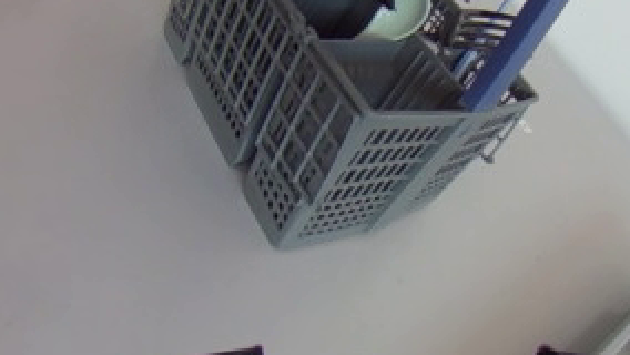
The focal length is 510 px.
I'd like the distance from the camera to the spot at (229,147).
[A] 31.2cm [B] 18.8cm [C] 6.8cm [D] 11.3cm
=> A
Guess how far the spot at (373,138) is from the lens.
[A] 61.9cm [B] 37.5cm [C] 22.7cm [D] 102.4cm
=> C
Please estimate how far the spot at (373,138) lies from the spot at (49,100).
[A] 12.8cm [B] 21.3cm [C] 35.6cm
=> B
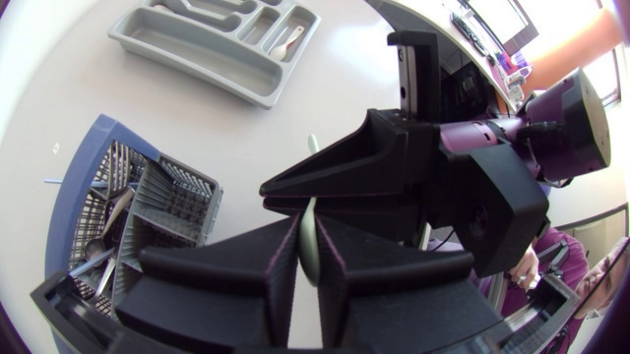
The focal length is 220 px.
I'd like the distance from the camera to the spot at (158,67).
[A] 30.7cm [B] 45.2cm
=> A
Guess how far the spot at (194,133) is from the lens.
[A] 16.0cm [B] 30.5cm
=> B
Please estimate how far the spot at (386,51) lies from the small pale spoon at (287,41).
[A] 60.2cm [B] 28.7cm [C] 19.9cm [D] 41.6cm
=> B
